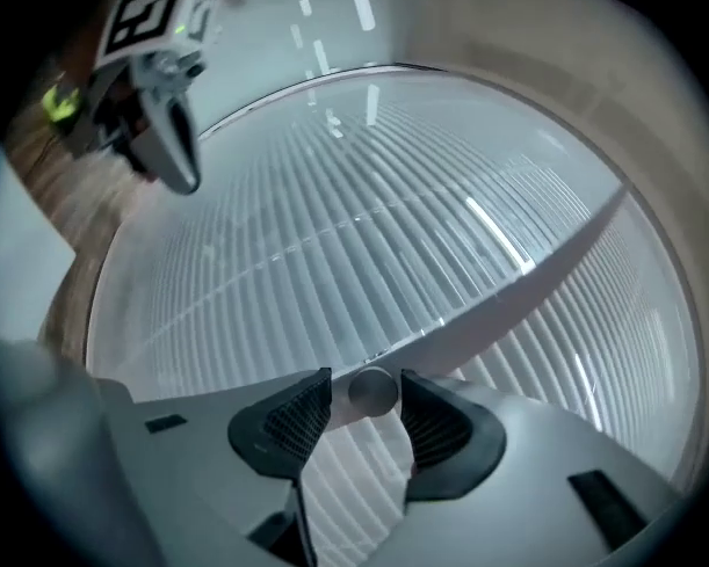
Query: What's the distance from my viewpoint to the spot at pixel column 304, row 318 (m)?
Result: 0.159
Query: What's the distance from my viewpoint to the spot at pixel column 392, row 327 (m)?
Result: 0.143
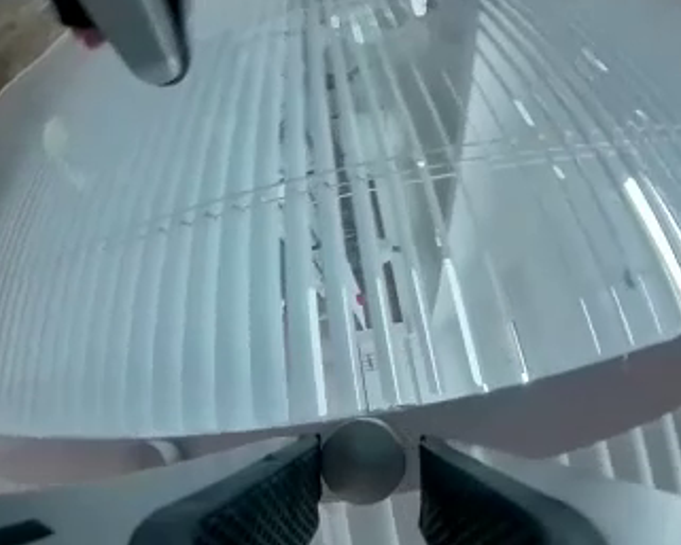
Query: What's the distance from my viewpoint to the small round knob at column 361, row 461 (m)?
Result: 0.106
Query: What's the distance from my viewpoint to the spot at pixel column 616, row 450 (m)?
Result: 0.093
